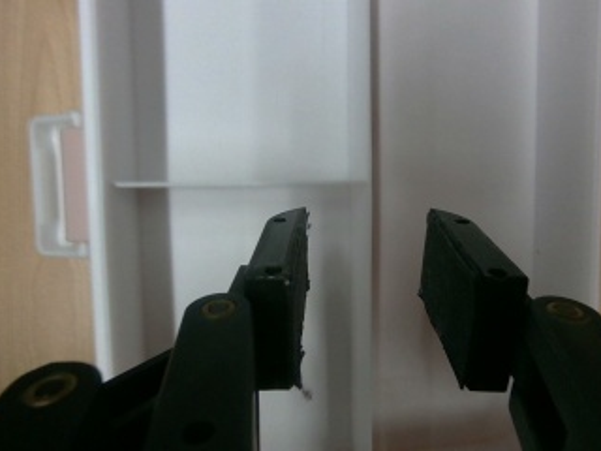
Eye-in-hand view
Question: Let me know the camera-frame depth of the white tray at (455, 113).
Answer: around 15.3cm

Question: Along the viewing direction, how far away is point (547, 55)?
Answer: around 15.0cm

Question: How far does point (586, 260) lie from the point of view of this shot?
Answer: around 13.6cm

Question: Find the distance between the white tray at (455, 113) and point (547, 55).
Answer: around 4.2cm

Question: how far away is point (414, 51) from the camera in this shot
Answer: around 15.0cm

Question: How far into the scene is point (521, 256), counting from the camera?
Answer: around 15.9cm

